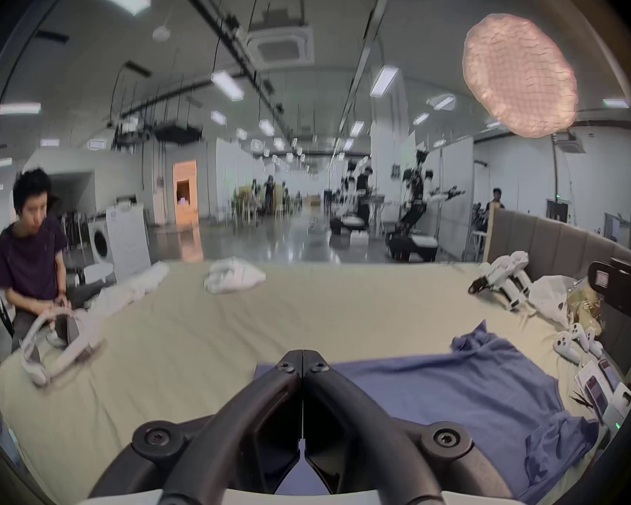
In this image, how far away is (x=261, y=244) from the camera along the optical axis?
3.523 m

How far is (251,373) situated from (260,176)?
7.436 m

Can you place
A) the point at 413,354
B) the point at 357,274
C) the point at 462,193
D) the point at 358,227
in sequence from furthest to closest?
the point at 358,227
the point at 462,193
the point at 357,274
the point at 413,354

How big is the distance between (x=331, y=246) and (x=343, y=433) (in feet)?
10.856

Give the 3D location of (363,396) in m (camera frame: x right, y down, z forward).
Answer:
(0.020, 0.055, 0.067)

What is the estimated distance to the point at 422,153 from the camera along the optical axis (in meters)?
2.390

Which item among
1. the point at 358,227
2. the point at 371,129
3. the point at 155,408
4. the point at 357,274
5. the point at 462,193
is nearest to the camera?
the point at 155,408

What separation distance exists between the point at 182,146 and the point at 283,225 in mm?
4900

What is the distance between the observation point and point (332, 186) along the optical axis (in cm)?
700.9

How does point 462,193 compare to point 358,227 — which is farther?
point 358,227

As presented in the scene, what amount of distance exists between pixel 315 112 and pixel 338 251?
20.021ft

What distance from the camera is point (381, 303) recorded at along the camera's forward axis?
0.643m

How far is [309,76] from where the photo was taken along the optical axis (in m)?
4.919

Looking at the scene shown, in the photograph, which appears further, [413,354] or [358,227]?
[358,227]

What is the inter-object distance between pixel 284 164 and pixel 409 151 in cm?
459.1

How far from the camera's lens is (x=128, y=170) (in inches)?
181.74

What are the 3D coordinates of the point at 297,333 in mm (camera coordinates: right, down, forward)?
(-42, 200, 487)

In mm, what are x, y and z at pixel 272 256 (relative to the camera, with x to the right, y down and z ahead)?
(-585, 51, 2833)

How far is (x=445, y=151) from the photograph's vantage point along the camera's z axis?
2777 millimetres

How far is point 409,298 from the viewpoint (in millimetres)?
678

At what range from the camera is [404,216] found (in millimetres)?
2715

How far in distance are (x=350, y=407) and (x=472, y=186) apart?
10.038 ft
